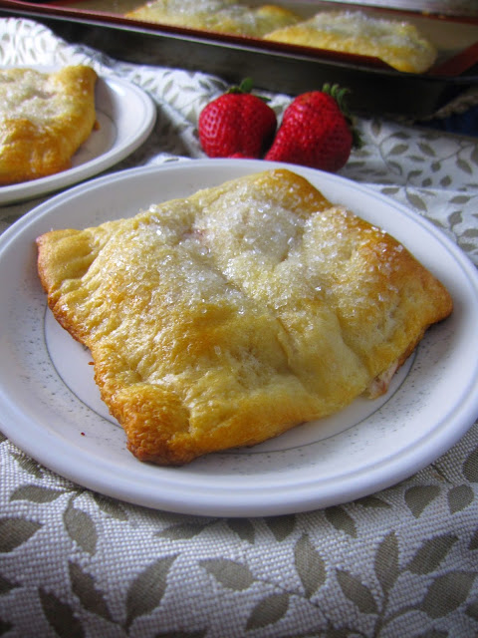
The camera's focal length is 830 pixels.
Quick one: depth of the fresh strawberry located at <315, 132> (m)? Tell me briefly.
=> Close to 0.375 m.
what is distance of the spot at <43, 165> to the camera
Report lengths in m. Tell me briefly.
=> 0.375 m.
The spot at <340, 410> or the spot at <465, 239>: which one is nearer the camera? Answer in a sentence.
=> That would be the spot at <340, 410>.
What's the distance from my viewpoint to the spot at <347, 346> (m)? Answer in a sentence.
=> The camera is 0.284 m from the spot at <347, 346>.
